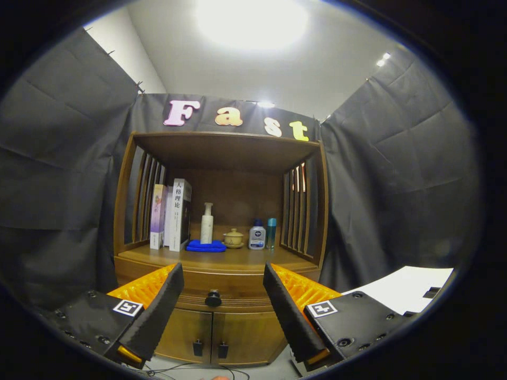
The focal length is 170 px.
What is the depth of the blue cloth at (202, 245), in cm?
58.2
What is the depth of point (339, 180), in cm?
116.3
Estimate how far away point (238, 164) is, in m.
0.67
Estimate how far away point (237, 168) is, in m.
0.73
